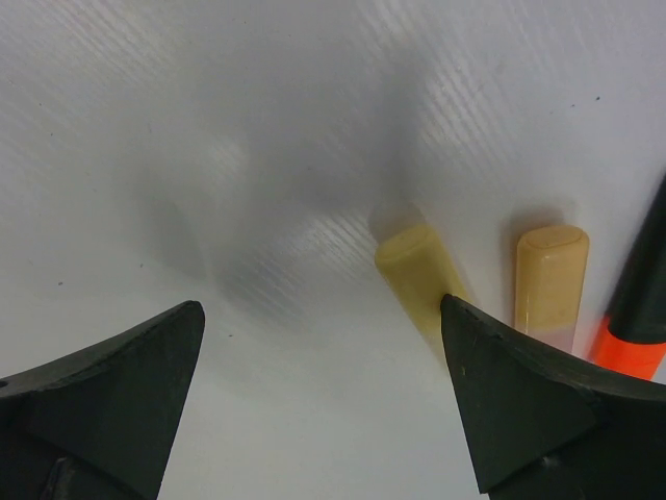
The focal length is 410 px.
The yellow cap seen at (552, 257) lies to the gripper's right.
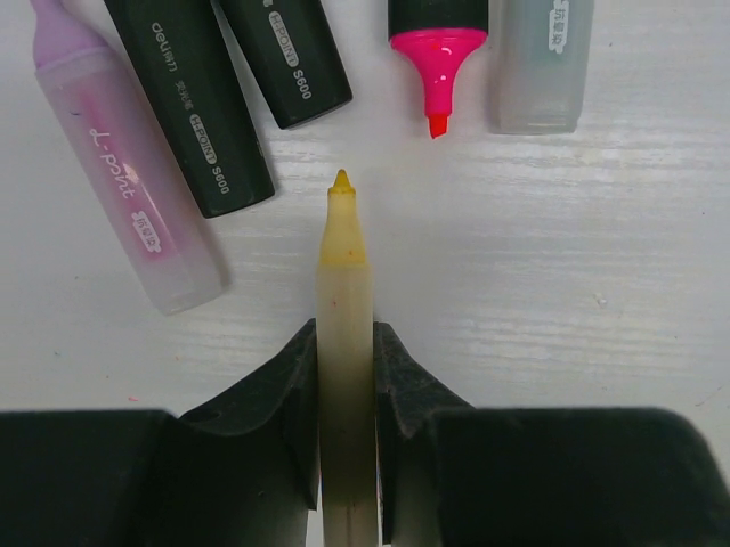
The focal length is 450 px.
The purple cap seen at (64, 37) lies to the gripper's left.
